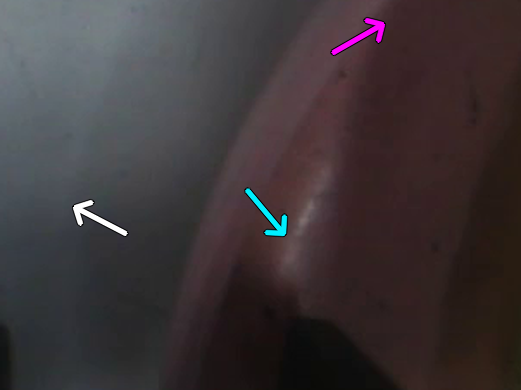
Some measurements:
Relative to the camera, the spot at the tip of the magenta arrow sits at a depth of 105 mm.
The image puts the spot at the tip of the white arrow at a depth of 124 mm.
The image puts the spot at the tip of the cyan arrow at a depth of 110 mm.
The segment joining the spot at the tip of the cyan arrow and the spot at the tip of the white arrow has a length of 33 mm.
